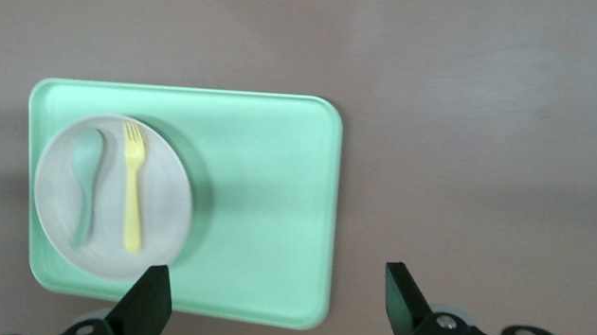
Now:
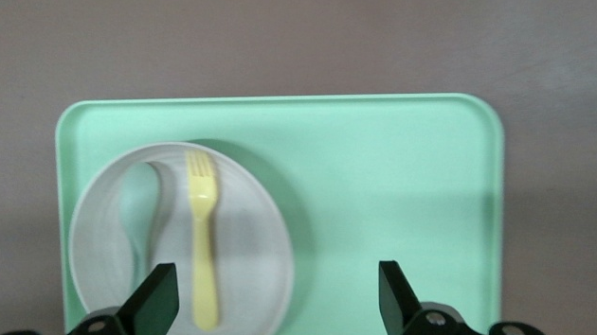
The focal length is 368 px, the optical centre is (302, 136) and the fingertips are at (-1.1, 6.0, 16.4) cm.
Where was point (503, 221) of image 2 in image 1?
[338, 194]
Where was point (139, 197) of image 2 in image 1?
[88, 153]
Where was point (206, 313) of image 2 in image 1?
[132, 241]
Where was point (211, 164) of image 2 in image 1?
[142, 133]
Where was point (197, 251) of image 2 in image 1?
[128, 195]
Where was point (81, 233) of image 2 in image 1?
[44, 177]
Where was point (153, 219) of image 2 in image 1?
[98, 169]
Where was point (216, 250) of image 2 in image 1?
[142, 195]
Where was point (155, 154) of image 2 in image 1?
[102, 122]
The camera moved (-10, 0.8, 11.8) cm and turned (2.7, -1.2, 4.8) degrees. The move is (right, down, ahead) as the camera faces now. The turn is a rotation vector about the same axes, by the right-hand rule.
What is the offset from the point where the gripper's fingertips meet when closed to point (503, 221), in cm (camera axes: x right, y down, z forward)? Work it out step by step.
In image 1: (338, 194)
Lens distortion: small
With the camera's turn undone = (338, 194) rotated by (-2.7, 1.2, -4.8) degrees = (352, 208)
Parallax in x = 352 − 503 = -151 px
Pixels from centre = 352 − 302 = 50 px
Depth = (focal length × move right − pixels from centre × move ahead) ÷ parallax = (368 × (-10) − 50 × 11.8) ÷ (-151) = (-3680 − 590) ÷ (-151) = -4270 ÷ (-151) = 28.3 cm
Right of the camera ≈ 15.6 cm
Down from the camera ≈ 6.6 cm
Offset = (right, down, depth) − fingertips = (15.6, 6.6, 28.3) − (-1.1, 6.0, 16.4) = (16.7, 0.6, 11.9) cm
Between the fingers? no
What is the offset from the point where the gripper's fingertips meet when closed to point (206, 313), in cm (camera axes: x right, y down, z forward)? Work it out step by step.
In image 1: (132, 241)
Lens distortion: small
With the camera's turn undone = (132, 241) rotated by (-2.7, 1.2, -4.8) degrees = (149, 273)
Parallax in x = 149 − 206 = -57 px
Pixels from centre = 149 − 302 = -153 px
Depth = (focal length × move right − pixels from centre × move ahead) ÷ parallax = (368 × (-10) − (-153) × 11.8) ÷ (-57) = (-3680 − (-1805.4)) ÷ (-57) = -1874.6 ÷ (-57) = 32.9 cm
Right of the camera ≈ -8.7 cm
Down from the camera ≈ 15.9 cm
Offset = (right, down, depth) − fingertips = (-8.7, 15.9, 32.9) − (-1.1, 6.0, 16.4) = (-7.6, 9.9, 16.5) cm
Between the fingers? no
